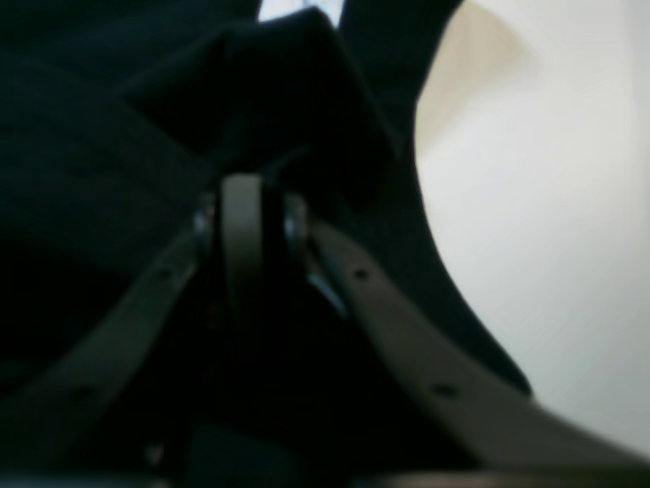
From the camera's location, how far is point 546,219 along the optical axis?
18.3cm

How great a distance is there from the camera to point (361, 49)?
0.533 feet

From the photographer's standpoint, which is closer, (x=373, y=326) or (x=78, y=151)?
(x=373, y=326)

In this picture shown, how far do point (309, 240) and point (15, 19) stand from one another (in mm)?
145

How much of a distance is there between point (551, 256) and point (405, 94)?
8.5 cm

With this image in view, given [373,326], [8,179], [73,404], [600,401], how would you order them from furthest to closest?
1. [600,401]
2. [8,179]
3. [373,326]
4. [73,404]

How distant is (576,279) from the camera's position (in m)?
0.180

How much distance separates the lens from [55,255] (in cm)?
12.0

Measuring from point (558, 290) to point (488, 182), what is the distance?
0.160 ft

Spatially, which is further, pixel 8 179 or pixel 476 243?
pixel 476 243

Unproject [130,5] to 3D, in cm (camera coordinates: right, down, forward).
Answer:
(-7.4, -9.1, 15.4)

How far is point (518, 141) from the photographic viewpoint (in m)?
0.187

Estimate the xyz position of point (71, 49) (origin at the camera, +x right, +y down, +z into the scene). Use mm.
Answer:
(-93, -71, 146)

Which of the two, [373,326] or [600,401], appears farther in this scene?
[600,401]

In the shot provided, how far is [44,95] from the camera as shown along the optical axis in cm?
13.6

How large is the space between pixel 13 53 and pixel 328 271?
0.478 feet

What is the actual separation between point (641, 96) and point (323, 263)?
18.3 centimetres

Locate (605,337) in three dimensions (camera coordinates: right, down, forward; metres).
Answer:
(0.104, 0.035, 0.178)

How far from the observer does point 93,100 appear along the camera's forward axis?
5.40 inches

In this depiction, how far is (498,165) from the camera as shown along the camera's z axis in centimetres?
18.4

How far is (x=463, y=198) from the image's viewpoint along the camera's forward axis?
178 mm

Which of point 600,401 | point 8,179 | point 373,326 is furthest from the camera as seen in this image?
point 600,401
